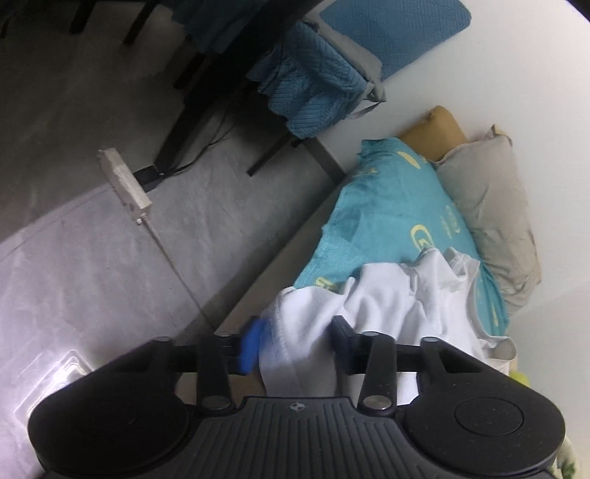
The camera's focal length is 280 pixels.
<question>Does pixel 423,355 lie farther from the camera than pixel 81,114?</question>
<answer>No</answer>
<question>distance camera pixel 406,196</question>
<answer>Around 404 mm</answer>
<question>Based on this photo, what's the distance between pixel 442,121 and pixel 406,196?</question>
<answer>Around 575 mm</answer>
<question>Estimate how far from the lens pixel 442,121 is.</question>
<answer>Around 739 mm</answer>
